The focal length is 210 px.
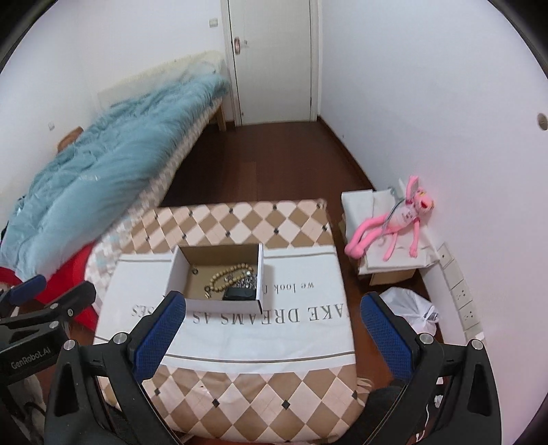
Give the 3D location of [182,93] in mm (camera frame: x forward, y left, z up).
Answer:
(1248, 683, 1060)

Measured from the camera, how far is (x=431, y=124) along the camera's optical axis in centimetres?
56.8

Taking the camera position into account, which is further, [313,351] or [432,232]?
[432,232]

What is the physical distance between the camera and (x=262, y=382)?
29.6 centimetres

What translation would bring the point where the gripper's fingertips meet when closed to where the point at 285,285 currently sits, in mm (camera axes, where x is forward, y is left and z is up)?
(293, -25, -72)

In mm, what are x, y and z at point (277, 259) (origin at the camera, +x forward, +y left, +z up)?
(464, -12, -60)

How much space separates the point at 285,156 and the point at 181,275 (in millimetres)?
1448

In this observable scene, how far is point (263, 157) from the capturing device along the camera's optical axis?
1.64 meters

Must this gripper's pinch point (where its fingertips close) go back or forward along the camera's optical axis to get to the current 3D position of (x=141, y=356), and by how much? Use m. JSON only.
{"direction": "back", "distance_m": 0.070}

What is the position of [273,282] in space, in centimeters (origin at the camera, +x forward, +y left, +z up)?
(42.8, -0.3, -10.4)

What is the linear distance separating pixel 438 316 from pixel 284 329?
647mm

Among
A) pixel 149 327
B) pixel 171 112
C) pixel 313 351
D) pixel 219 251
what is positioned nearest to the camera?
pixel 149 327

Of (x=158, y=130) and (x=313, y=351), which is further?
(x=158, y=130)

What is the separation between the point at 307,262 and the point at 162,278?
33.7cm

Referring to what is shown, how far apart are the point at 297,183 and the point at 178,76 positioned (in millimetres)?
1618

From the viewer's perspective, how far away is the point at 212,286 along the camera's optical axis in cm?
42.1

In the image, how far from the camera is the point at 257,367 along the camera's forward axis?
31.5cm

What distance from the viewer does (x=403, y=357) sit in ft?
0.20

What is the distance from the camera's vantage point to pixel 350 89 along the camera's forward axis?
1195 millimetres

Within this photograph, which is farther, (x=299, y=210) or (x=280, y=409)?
(x=299, y=210)

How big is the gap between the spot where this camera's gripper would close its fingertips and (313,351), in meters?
0.28

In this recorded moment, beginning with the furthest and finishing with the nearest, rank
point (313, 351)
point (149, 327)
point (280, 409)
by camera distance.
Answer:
1. point (313, 351)
2. point (280, 409)
3. point (149, 327)

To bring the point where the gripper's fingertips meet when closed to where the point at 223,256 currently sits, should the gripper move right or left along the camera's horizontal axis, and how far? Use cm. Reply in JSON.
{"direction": "left", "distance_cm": 10.4}

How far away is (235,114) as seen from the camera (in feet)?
6.76

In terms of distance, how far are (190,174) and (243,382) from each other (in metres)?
1.55

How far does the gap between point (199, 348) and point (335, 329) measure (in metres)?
0.26

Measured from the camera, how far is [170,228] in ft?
1.79
